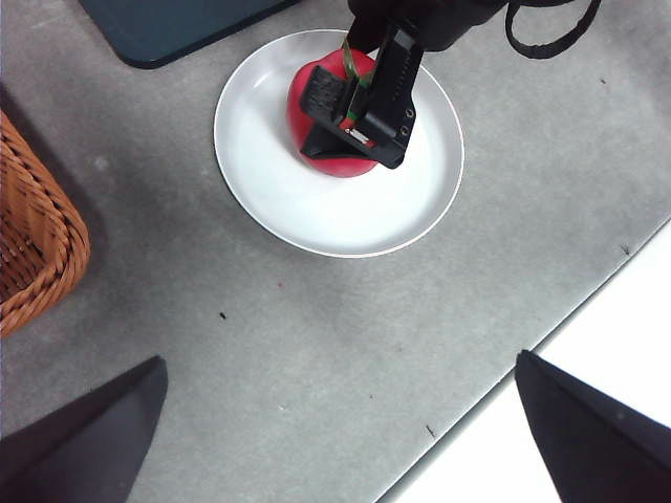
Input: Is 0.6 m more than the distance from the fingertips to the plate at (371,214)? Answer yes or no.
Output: Yes
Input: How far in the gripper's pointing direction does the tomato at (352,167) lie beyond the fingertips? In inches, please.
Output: Around 9.1 in to go.
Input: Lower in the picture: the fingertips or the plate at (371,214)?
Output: The fingertips are lower in the picture.
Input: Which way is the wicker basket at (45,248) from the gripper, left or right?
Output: From what I can see, left.
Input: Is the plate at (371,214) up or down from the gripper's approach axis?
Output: In gripper coordinates, pointing straight at the plate at (371,214) requires the gripper to move down.
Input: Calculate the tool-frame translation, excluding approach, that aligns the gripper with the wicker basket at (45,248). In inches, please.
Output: Move the gripper 7.0 in to the left and 1.1 in down.
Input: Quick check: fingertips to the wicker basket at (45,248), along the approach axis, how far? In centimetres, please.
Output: Around 16.3 cm to go.
